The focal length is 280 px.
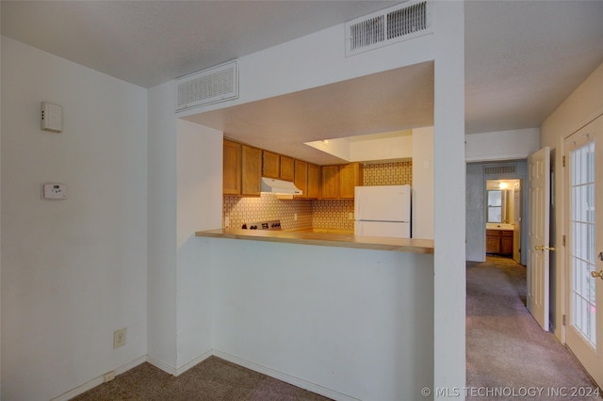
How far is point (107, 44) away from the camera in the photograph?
1.73m

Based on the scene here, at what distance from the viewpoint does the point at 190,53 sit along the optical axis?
1832mm

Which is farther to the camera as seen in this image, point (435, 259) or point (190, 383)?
point (190, 383)

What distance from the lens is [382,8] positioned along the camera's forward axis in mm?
1417

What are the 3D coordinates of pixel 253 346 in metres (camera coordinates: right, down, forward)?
(-0.39, 1.19, 2.30)

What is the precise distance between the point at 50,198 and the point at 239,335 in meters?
1.69

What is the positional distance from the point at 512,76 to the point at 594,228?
1324mm

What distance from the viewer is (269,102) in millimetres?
1860

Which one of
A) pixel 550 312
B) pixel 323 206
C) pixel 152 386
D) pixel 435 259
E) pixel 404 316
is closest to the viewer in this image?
pixel 435 259

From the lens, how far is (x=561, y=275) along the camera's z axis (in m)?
2.77

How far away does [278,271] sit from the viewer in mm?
2178

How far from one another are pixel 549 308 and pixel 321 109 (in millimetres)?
3410

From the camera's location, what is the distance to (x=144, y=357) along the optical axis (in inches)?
94.5

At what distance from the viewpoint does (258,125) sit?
2.43 m

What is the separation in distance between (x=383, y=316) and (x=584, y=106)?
95.7 inches

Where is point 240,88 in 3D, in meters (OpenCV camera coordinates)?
(-0.41, -0.75, 1.89)

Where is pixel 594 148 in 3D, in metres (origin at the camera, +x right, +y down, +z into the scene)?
(2.23, -0.40, 2.14)

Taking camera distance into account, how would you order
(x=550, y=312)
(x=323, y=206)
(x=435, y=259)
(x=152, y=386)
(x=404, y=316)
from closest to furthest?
(x=435, y=259)
(x=404, y=316)
(x=152, y=386)
(x=550, y=312)
(x=323, y=206)

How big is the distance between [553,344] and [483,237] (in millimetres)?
4306

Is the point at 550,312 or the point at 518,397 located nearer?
the point at 518,397

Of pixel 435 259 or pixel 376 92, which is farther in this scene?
pixel 376 92

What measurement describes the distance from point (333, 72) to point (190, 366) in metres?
2.45

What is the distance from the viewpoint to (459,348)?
1.31 meters
